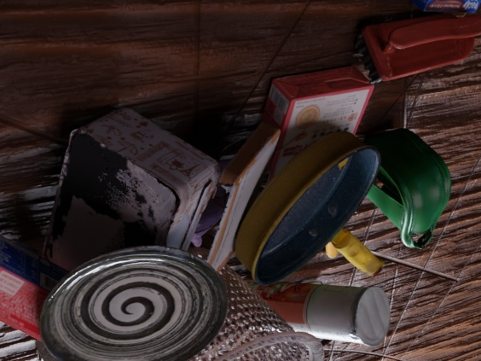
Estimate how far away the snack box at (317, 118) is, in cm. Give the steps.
Opposite edges: (360, 71), (269, 180)
Real span across the view ≈ 16.2 cm
Span in the image = √((360 − 269)² + (180 − 71)²) = 142 px
Focal length ≈ 780 px
Distance = focal length × real span ÷ span in the image = 780 × 16.2 ÷ 142 = 89.0 cm
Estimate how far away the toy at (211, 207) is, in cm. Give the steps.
Opposite edges: (235, 160), (190, 248)
Real span across the view ≈ 11.3 cm
Span in the image = √((235 − 190)² + (248 − 160)²) = 99 px
Distance = focal length × real span ÷ span in the image = 780 × 11.3 ÷ 99 = 89.0 cm
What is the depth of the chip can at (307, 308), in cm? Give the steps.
Opposite edges: (242, 281), (383, 290)
Real span across the view ≈ 17.9 cm
Span in the image = √((383 − 242)² + (290 − 281)²) = 141 px
Distance = focal length × real span ÷ span in the image = 780 × 17.9 ÷ 141 = 99.0 cm
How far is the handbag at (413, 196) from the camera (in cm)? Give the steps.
Opposite edges: (408, 129), (408, 248)
Real span across the view ≈ 14.8 cm
Span in the image = 248 − 129 = 119 px
Distance = focal length × real span ÷ span in the image = 780 × 14.8 ÷ 119 = 97.0 cm
